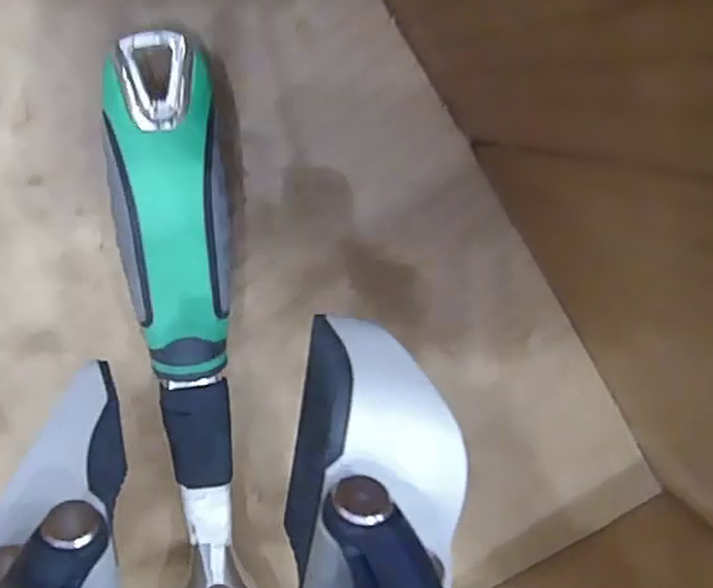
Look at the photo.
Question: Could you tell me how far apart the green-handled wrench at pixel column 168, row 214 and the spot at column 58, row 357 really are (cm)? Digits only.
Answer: 7.7

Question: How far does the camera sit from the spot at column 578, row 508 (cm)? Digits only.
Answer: 24.3

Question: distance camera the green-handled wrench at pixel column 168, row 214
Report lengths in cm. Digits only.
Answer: 13.9

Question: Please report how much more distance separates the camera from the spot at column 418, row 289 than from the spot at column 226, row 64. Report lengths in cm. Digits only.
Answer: 3.6

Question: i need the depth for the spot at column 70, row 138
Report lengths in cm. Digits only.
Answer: 16.0

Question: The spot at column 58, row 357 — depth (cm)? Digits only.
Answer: 18.2

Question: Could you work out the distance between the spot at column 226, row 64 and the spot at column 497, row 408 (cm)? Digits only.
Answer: 14.2

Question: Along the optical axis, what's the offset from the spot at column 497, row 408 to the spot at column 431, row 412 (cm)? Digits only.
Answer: -11.5

